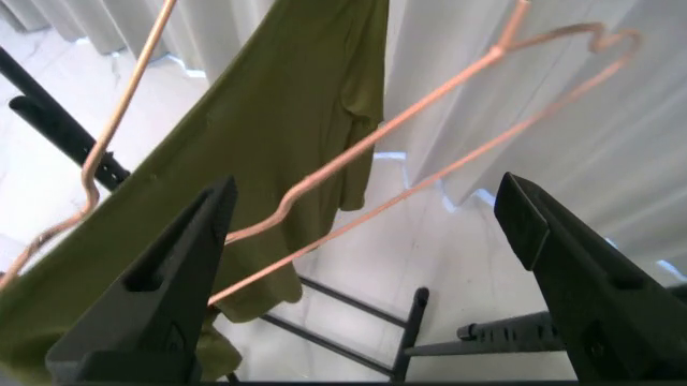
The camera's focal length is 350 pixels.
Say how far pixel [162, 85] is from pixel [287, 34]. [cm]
That's roughly 136.1cm.
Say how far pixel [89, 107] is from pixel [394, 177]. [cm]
That's roughly 121.1cm.
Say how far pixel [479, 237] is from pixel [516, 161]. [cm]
That's roughly 29.9cm.
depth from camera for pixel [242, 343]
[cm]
Roughly 102.0cm from the viewpoint.
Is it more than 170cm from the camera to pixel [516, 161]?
No.
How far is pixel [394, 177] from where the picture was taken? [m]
About 1.299m from the camera.
